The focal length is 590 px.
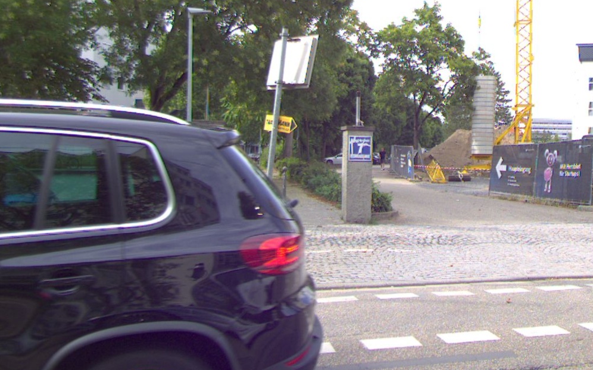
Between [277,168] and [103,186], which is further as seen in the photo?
[277,168]

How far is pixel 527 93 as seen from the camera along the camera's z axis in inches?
1470

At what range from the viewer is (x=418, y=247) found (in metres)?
9.58

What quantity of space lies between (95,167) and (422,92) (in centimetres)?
4043

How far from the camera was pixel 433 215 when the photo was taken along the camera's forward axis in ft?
42.8

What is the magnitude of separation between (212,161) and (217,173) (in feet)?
0.30

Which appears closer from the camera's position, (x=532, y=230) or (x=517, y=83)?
(x=532, y=230)

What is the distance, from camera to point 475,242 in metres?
10.1

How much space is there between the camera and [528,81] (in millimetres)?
37806

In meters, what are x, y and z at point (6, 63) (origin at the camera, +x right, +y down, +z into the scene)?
(-8.84, -3.68, 19.74)

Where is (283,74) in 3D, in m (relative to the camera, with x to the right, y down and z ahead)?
(-0.15, -1.44, 8.00)

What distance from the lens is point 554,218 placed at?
1274 centimetres

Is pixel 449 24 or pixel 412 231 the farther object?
pixel 449 24

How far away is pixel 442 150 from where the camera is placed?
5120 centimetres

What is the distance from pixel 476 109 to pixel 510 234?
28250 millimetres

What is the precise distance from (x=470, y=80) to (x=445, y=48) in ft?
10.8

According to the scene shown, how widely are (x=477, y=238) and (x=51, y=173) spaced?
28.3ft

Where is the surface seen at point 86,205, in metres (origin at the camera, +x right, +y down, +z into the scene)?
(-0.83, 0.07, 2.56)

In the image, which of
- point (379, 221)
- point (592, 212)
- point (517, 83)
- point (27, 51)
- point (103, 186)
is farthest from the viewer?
point (517, 83)

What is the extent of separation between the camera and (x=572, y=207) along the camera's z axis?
14.9 m

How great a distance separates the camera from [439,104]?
4395 cm

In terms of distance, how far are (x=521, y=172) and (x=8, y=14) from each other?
1606 centimetres

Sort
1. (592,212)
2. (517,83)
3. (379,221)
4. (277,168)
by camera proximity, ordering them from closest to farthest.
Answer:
(277,168)
(379,221)
(592,212)
(517,83)
